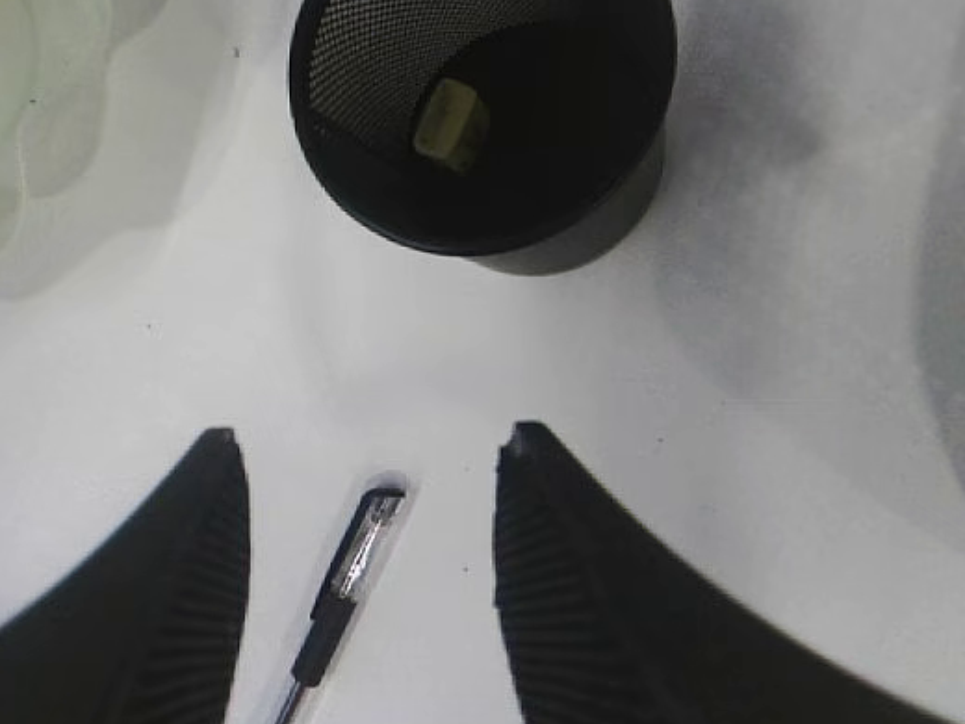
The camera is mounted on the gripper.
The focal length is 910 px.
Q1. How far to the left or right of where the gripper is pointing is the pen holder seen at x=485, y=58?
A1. 4.1 centimeters right

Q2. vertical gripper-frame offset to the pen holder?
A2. 1.2 centimeters up

